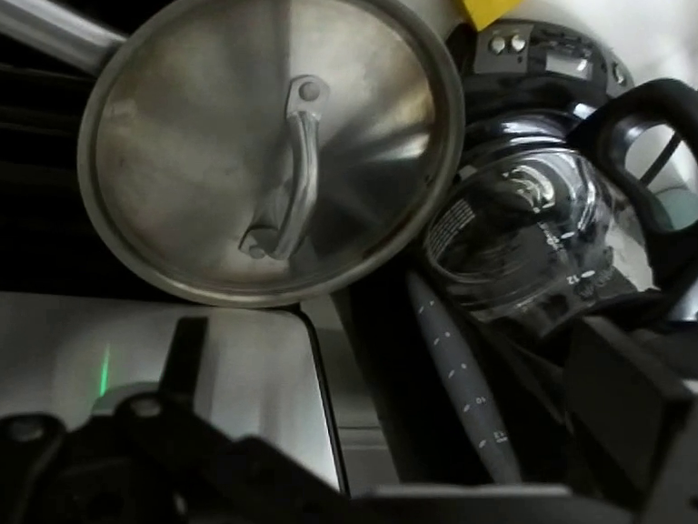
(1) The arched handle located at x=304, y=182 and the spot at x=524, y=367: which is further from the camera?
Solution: the spot at x=524, y=367
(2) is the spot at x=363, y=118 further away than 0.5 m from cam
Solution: no
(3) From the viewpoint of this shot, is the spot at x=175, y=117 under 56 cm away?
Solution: yes
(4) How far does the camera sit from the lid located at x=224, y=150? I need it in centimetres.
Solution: 31.1 cm
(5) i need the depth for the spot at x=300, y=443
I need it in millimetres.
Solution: 351 mm
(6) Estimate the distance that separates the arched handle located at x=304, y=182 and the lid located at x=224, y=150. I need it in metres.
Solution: 0.045 m
